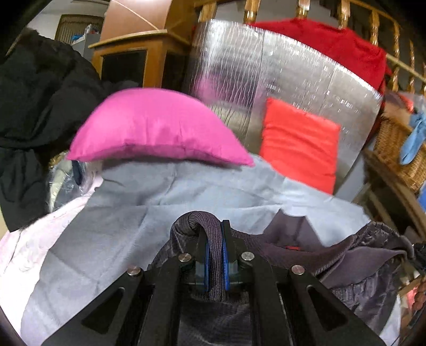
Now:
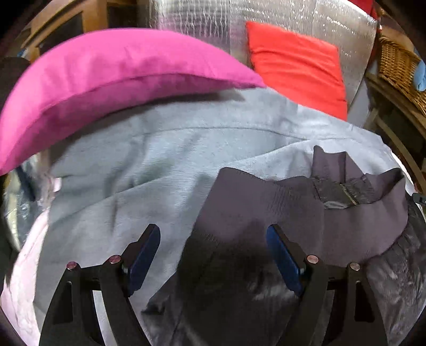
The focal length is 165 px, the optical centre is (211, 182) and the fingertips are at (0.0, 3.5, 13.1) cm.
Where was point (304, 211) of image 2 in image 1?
[251, 246]
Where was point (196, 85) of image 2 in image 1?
[211, 159]
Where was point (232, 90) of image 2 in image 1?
[233, 164]
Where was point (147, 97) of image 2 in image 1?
[183, 157]
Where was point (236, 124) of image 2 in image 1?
[230, 186]
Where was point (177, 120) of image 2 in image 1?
[195, 175]
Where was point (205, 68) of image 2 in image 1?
[218, 152]
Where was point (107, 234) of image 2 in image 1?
[135, 225]
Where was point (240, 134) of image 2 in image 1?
[230, 192]
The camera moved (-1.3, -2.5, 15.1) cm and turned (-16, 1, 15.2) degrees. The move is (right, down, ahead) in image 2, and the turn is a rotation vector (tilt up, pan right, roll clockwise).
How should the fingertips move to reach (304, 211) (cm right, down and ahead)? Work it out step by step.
Match in image 1: (251, 246)
Lens distortion: too large to triangulate
Depth by eye ≈ 14.2 cm
Right of the camera ≈ 9.2 cm
Down from the camera ≈ 2.9 cm
Offset = (right, down, depth) − fingertips = (9.2, 2.9, 14.2) − (0.0, 3.5, 13.1) = (9.2, -0.6, 1.1) cm
If I closed now, would that point be between the fingertips? no
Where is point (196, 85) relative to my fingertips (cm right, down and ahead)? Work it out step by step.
Match in image 1: (211, 159)
Lens distortion: too large to triangulate
Depth by eye ≈ 18.2 cm
Right of the camera ≈ -2.0 cm
Down from the camera ≈ -12.4 cm
Offset = (right, down, depth) − fingertips = (-2.0, -12.4, 18.2) − (0.0, 3.5, 13.1) = (-2.0, -15.9, 5.1) cm
If I closed now, would that point be between the fingertips? no
